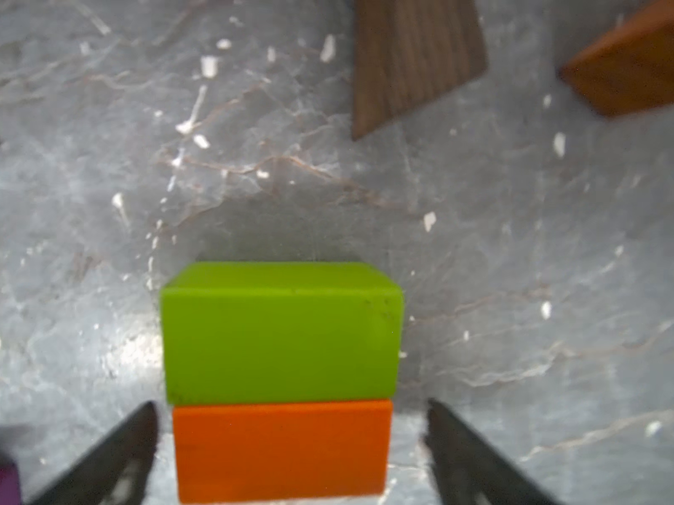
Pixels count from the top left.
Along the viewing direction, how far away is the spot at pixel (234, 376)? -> 6.8 cm
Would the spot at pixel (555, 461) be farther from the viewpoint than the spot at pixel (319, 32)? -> yes
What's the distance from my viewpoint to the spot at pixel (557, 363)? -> 12.7 cm
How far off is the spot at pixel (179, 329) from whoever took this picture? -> 6.3 cm
